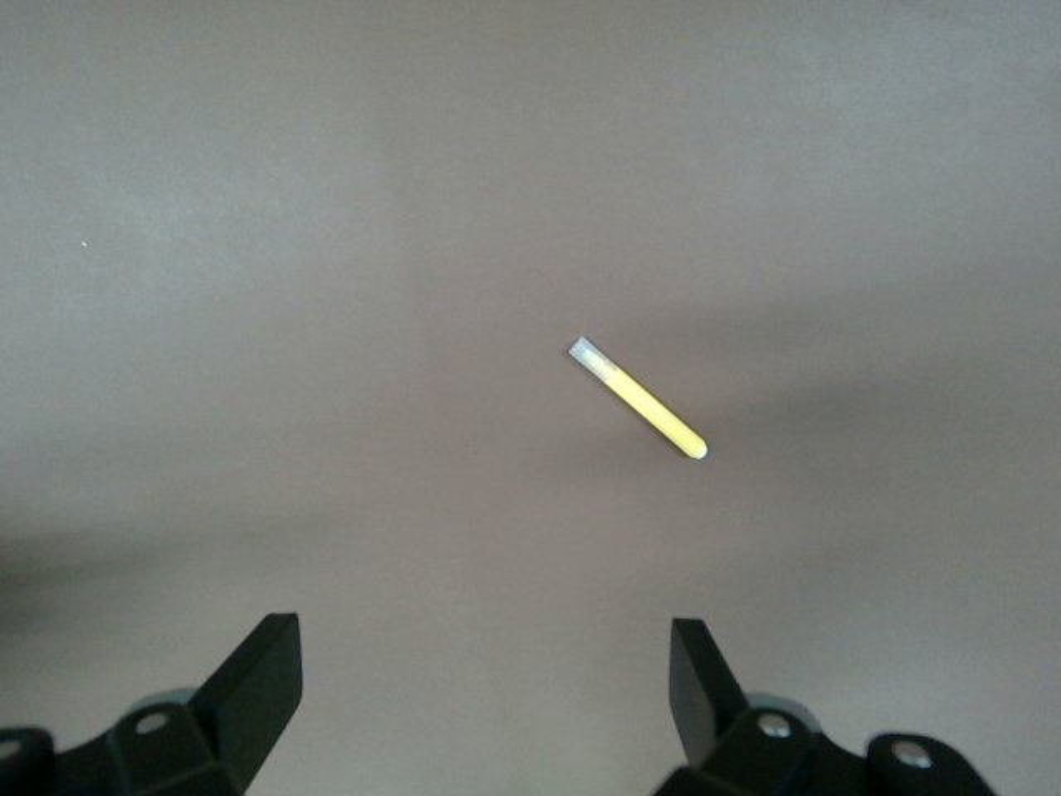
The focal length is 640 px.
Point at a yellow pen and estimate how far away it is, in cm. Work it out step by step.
Position in the image: (642, 402)
Endpoints: (574, 343), (705, 455)
Span in pixels = √((705 - 574)² + (455 - 343)²) = 172 px
Real span ≈ 13.7 cm
Distance = focal length · real span / span in pixels = 640 · 13.7 / 172 = 51.0 cm
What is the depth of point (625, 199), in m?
0.458
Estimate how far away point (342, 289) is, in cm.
46.1
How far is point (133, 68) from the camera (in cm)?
41.9
